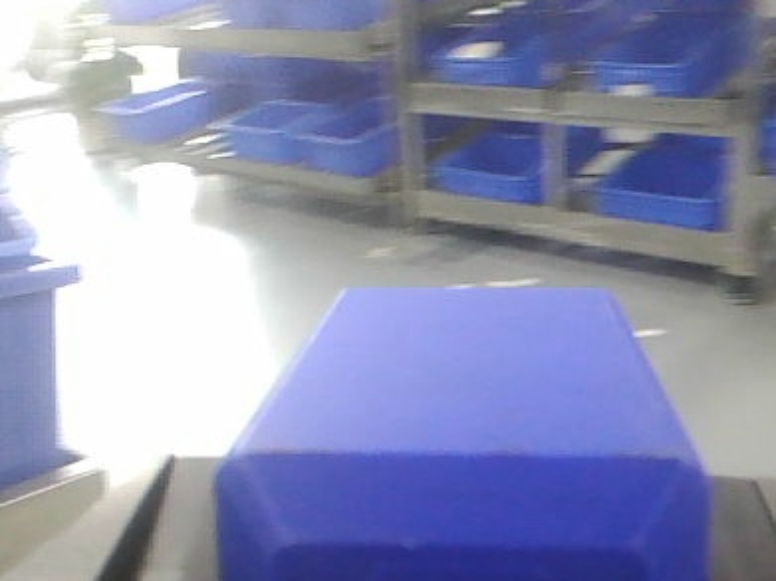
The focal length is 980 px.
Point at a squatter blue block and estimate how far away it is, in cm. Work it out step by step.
Pixel: (463, 500)
Opposite edges: (223, 566), (705, 566)
Apparent size = 705 - 223 = 482 px
True size ~ 4.3 cm
Distance from the camera = focal length * true size / apparent size = 980 * 4.3 / 482 = 8.7 cm
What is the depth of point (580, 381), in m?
0.103
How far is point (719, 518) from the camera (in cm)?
10.3
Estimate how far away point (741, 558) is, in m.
0.097
